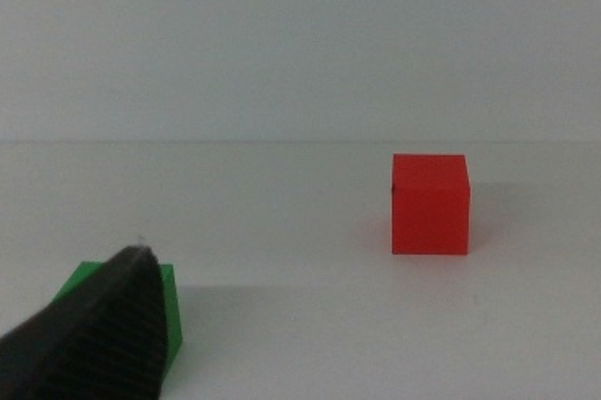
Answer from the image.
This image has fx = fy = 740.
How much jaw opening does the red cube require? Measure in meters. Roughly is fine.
0.05 meters

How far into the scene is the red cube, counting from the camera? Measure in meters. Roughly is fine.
0.47 meters

